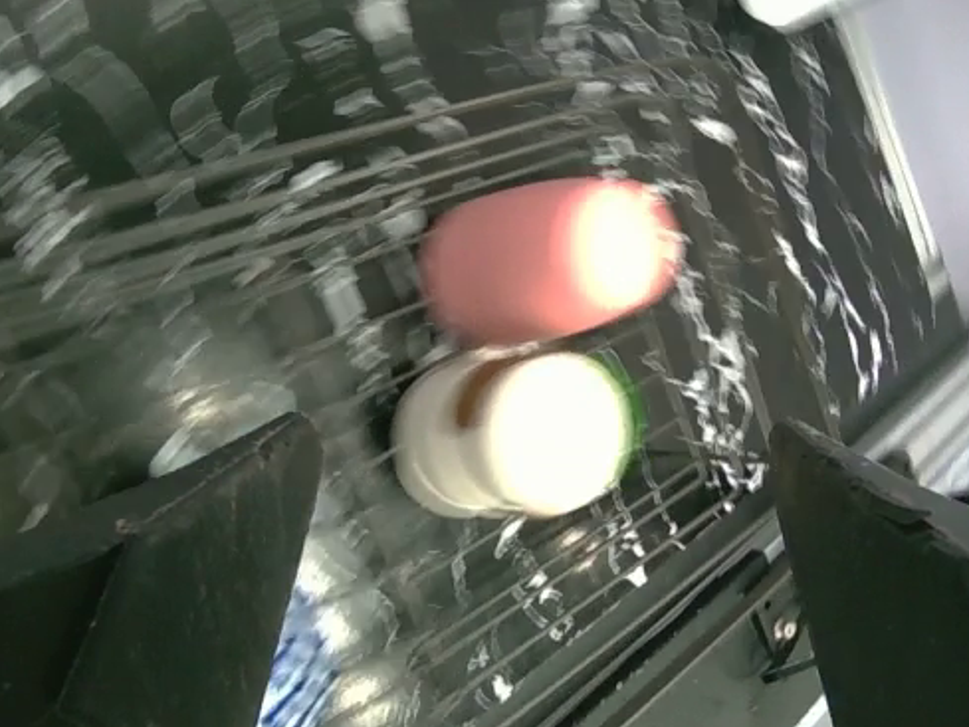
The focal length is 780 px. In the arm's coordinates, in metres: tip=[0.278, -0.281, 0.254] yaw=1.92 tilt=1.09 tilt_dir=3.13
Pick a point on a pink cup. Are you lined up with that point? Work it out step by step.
Pink cup: at (543, 260)
Going straight down, the gripper lands at: (250, 425)
Offset right in the picture ≈ 0.082 m
Offset up in the picture ≈ 0.067 m
Picture right, in the arm's axes = (cos(yaw), sin(yaw)) = (cos(1.92), sin(1.92)) = (-0.342, 0.940)
Picture up, in the arm's axes = (-sin(yaw), cos(yaw)) = (-0.940, -0.342)
Move = offset right × picture right + offset up × picture up = 0.082 × (-0.342, 0.940) + 0.067 × (-0.940, -0.342) = (-0.091, 0.054) m
New position = tip + move = (0.278, -0.281) + (-0.091, 0.054) = (0.187, -0.227) m
Length of the move = √((-0.091)² + 0.054²) = 0.106 m
Lined up (within 0.02 m)? 0.106 ≥ 0.02, so no
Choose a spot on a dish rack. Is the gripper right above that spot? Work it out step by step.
Dish rack: at (121, 327)
Going straight down, the gripper lands at: (250, 425)
Offset right in the picture ≈ -0.054 m
Offset up in the picture ≈ 0.041 m
Picture right, in the arm's axes = (cos(yaw), sin(yaw)) = (cos(1.92), sin(1.92)) = (-0.342, 0.940)
Picture up, in the arm's axes = (-sin(yaw), cos(yaw)) = (-0.940, -0.342)
Move = offset right × picture right + offset up × picture up = -0.054 × (-0.342, 0.940) + 0.041 × (-0.940, -0.342) = (-0.020, -0.065) m
New position = tip + move = (0.278, -0.281) + (-0.020, -0.065) = (0.258, -0.346) m
Length of the move = √((-0.020)² + (-0.065)²) = 0.068 m
Lined up (within 0.02 m)? 0.068 ≥ 0.02, so no
